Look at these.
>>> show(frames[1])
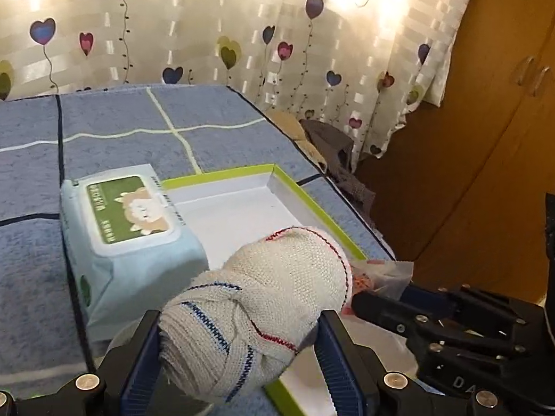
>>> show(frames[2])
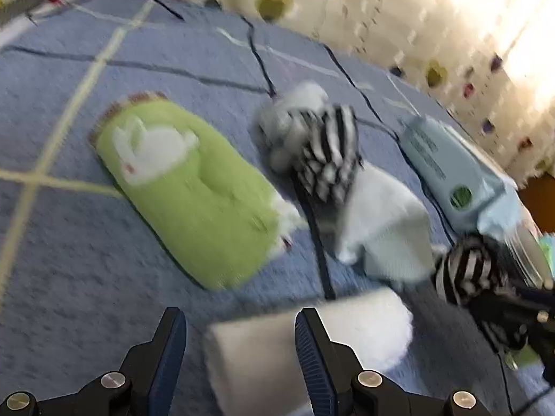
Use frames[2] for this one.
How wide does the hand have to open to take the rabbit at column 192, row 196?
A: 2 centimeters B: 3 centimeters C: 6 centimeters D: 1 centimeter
C

